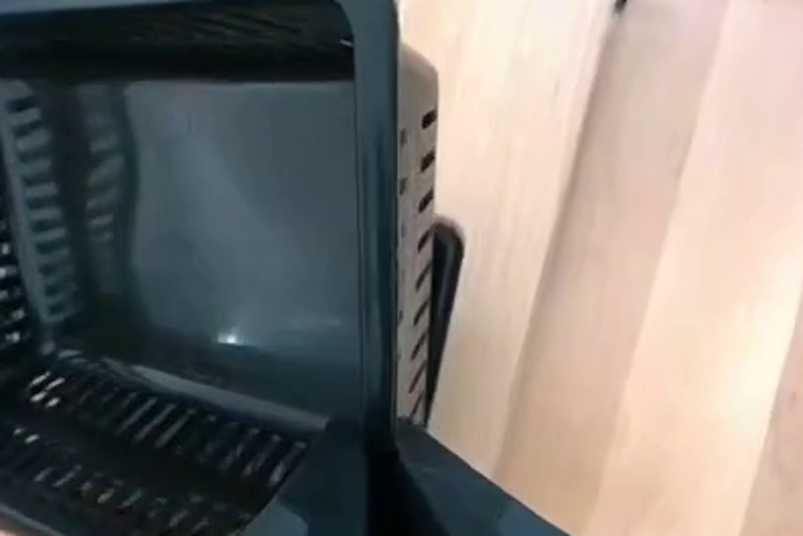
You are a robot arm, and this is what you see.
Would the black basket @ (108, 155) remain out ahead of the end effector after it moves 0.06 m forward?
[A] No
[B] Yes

B

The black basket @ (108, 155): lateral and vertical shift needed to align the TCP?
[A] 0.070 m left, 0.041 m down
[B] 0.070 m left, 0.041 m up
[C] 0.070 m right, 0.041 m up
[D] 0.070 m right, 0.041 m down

B

